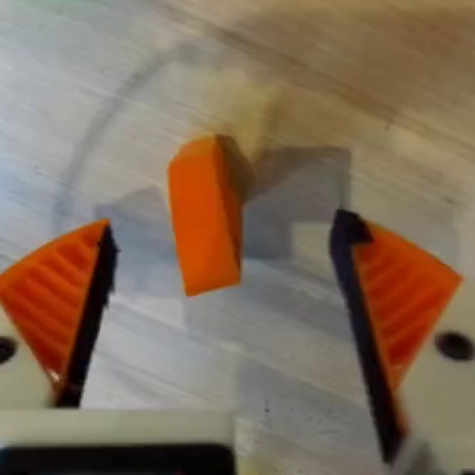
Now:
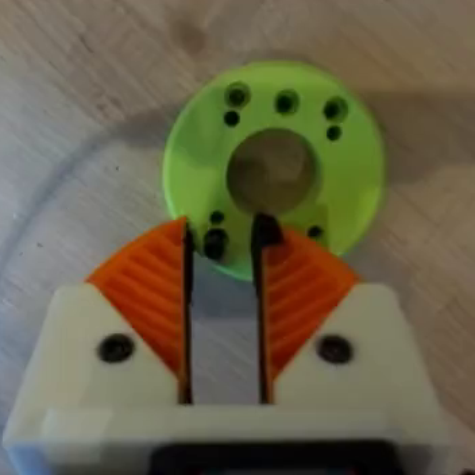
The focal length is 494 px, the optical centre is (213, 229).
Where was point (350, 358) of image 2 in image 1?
on the gripper
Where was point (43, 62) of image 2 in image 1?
out of view
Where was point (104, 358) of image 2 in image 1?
on the gripper
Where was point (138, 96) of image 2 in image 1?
out of view
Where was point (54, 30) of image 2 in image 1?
out of view
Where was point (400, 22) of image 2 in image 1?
out of view
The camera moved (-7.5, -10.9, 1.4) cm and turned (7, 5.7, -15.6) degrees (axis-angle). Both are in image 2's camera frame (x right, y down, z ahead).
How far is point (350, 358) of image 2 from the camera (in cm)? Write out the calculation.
Same point in image 1: it moves with the camera, so can't triangulate
Depth by eye: about 14.3 cm
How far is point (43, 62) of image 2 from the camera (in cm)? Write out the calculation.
Same point in image 1: out of view, so can't triangulate
Depth by eye: about 21.6 cm
